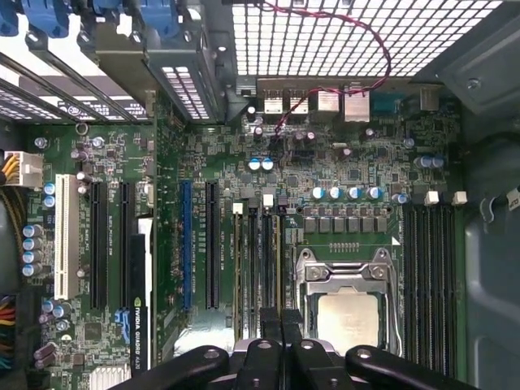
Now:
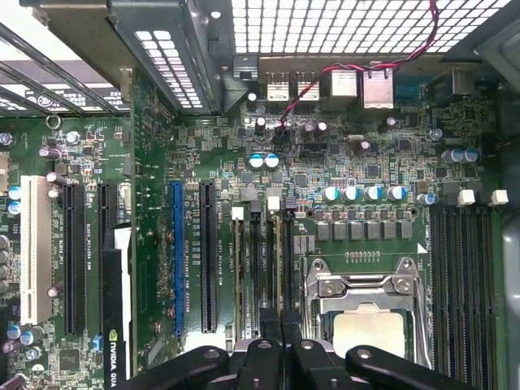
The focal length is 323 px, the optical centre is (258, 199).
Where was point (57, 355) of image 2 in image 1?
[82, 327]
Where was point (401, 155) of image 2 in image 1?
[379, 161]
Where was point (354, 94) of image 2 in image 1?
[337, 109]
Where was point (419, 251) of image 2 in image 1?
[393, 243]
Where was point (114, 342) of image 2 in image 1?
[138, 307]
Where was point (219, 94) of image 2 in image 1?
[223, 107]
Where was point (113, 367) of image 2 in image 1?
[137, 327]
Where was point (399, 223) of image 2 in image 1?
[376, 219]
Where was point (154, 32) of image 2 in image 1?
[176, 68]
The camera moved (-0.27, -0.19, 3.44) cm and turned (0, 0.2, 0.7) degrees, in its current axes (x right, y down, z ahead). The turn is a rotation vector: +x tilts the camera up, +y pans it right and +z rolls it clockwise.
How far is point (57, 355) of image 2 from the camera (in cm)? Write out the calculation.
Same point in image 1: (82, 327)
Lens distortion: small
Without the rotation = (82, 327) rotated by (0, -0.2, -0.7) degrees = (82, 329)
Parallax in y = 329 − 355 = -26 px
Pixels from centre = 329 − 199 = 130 px
Depth = (focal length × move down − pixels from centre × move ahead) / parallax = (323 × (-0.19) − 130 × 3.44) / (-26) = (-61.37 − 447.2) / (-26) = -508.57 / (-26) = 19.6 cm
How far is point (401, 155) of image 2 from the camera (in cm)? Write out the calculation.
Same point in image 1: (379, 161)
Lens distortion: small
Without the rotation = (379, 161) rotated by (0, -0.2, -0.7) degrees = (377, 160)
Parallax in x = 377 − 401 = -24 px
Pixels from centre = 377 − 258 = 119 px
Depth = (focal length × move right − pixels from centre × move ahead) / parallax = (323 × (-0.27) − 119 × 3.44) / (-24) = (-87.21 − 409.36) / (-24) = -496.57 / (-24) = 20.7 cm
